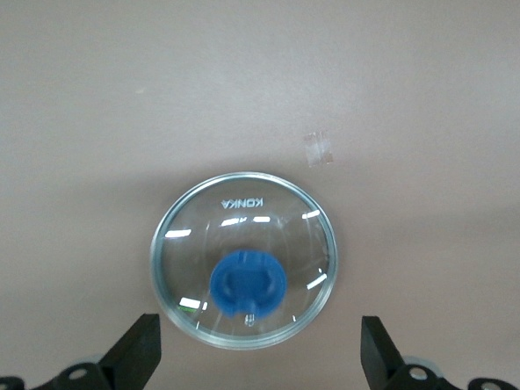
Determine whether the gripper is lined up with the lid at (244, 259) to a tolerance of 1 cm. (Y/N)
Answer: N
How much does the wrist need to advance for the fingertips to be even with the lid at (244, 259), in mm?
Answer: 119 mm
